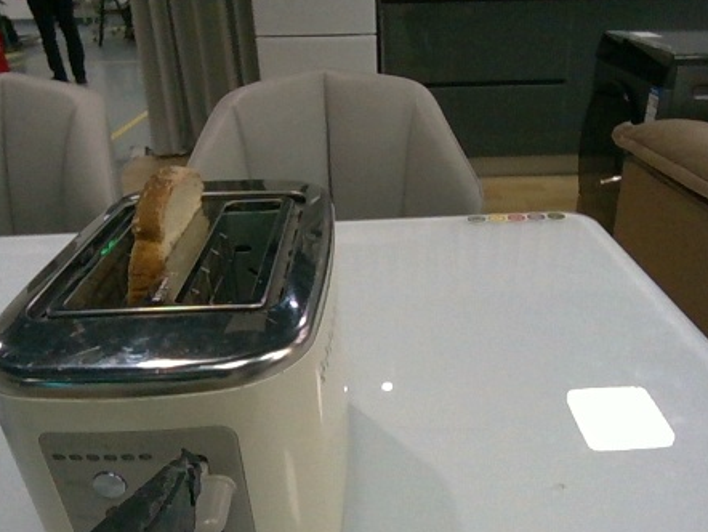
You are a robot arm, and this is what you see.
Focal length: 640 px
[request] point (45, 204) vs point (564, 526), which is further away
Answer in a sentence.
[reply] I'd go with point (45, 204).
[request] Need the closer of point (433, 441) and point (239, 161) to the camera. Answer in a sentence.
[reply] Point (433, 441) is closer.
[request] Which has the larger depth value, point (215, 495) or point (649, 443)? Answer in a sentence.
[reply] Point (649, 443) is further.
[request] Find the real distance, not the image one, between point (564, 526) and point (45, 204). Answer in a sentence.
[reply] It comes to 100.5 cm.
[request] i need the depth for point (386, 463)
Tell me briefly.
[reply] Somewhere near 46.9 cm.
